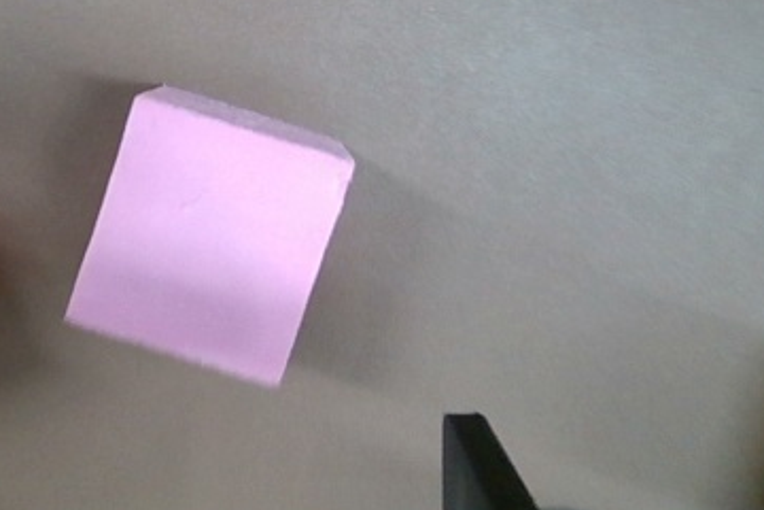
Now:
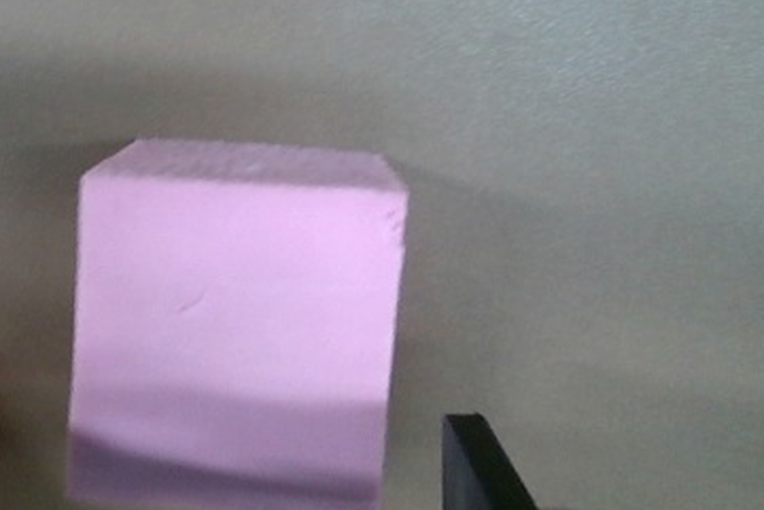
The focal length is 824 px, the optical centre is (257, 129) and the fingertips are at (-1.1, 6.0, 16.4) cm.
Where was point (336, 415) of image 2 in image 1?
[268, 307]
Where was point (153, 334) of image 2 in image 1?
[156, 220]
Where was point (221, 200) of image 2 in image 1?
[228, 137]
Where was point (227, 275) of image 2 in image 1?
[218, 190]
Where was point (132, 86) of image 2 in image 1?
[170, 45]
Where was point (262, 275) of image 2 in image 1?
[242, 196]
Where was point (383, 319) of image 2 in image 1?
[316, 249]
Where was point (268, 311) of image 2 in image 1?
[239, 222]
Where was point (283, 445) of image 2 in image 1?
[226, 319]
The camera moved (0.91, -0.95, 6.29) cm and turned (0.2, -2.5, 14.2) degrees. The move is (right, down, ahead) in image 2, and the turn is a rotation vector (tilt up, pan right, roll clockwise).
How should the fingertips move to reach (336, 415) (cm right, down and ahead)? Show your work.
Same point in image 1: (268, 307)
Lens distortion: small
Without the rotation = (268, 307) rotated by (-0.2, 2.5, -14.2) degrees = (348, 298)
Disparity in y = 298 − 415 = -117 px
Pixels from centre = 298 − 129 = 169 px
Depth = (focal length × move down − pixels from centre × move ahead) / disparity = (824 × (-0.95) − 169 × 6.29) / (-117) = (-782.8 − 1063.01) / (-117) = -1845.81 / (-117) = 15.8 cm
Right of the camera = (x − centre x) × depth / focal length = (336 − 257) × 15.8 / 824 = 1.5 cm
Down from the camera = (y − centre y) × depth / focal length = (415 − 129) × 15.8 / 824 = 5.5 cm
From the fingertips = (right, down, depth) − fingertips = (1.5, 5.5, 15.8) − (-1.1, 6.0, 16.4) = (2.6, -0.5, -0.6) cm
Would the fingertips close on that exact spot? maybe
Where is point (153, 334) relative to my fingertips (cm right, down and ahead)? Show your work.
Same point in image 1: (156, 220)
Lens distortion: small
Without the rotation = (156, 220) rotated by (-0.2, 2.5, -14.2) degrees = (218, 240)
Disparity in y = 240 − 334 = -94 px
Pixels from centre = 240 − 129 = 111 px
Depth = (focal length × move down − pixels from centre × move ahead) / disparity = (824 × (-0.95) − 111 × 6.29) / (-94) = (-782.8 − 698.19) / (-94) = -1480.99 / (-94) = 15.8 cm
Right of the camera = (x − centre x) × depth / focal length = (153 − 257) × 15.8 / 824 = -2.0 cm
Down from the camera = (y − centre y) × depth / focal length = (334 − 129) × 15.8 / 824 = 3.9 cm
From the fingertips = (right, down, depth) − fingertips = (-2.0, 3.9, 15.8) − (-1.1, 6.0, 16.4) = (-0.9, -2.1, -0.6) cm
Would the fingertips close on that exact spot? no
